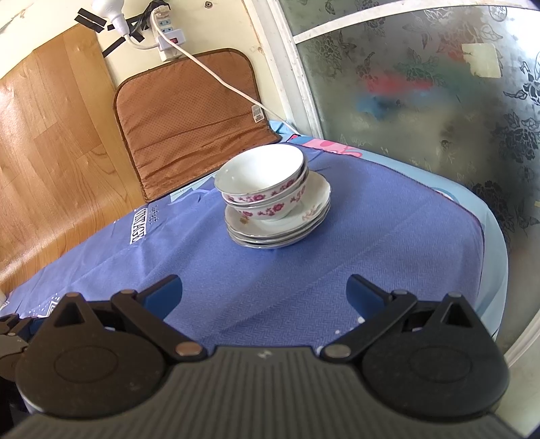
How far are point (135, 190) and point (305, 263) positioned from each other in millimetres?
547

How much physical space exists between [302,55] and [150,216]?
0.543m

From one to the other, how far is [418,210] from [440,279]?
0.081 m

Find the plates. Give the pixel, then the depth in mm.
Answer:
[280,231], 227 mm

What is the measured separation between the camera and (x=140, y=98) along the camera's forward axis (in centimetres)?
51.1

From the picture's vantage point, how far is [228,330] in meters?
0.184

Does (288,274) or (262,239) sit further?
(262,239)

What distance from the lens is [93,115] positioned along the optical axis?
489 mm

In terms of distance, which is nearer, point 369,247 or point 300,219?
point 369,247

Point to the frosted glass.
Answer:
(421, 101)

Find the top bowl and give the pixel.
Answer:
(261, 175)

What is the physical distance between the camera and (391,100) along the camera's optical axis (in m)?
0.411

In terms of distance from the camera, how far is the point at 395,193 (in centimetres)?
23.8

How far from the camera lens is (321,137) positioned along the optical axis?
2.233ft

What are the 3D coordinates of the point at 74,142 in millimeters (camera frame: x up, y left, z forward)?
(189, 480, 490)

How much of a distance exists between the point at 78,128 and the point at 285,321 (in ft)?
2.119

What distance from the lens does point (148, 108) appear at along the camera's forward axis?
528 mm

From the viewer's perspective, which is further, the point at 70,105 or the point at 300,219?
the point at 70,105

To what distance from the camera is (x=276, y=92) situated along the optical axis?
0.666 meters

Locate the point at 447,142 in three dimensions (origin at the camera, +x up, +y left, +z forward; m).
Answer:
(0.131, -0.328, 0.342)
